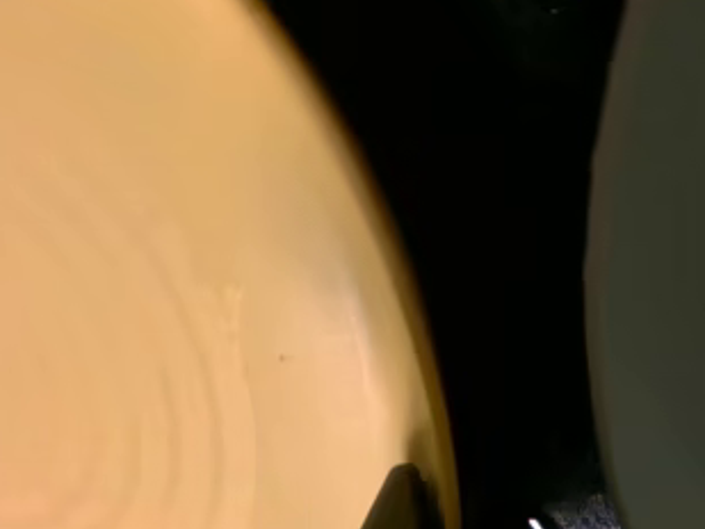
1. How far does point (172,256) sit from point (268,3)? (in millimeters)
Somewhere around 38 millimeters.
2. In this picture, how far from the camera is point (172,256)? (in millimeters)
Roughly 105 millimeters.
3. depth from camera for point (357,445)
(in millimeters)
Its depth is about 102 millimeters.
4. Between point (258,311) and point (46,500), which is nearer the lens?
point (258,311)
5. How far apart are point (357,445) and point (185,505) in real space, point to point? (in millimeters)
Around 34 millimeters, point to point.
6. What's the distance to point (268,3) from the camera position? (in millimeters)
Maybe 86 millimeters.
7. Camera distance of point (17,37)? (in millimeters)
Somewhere near 101 millimeters.
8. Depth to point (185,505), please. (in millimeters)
It's roughly 119 millimeters from the lens.
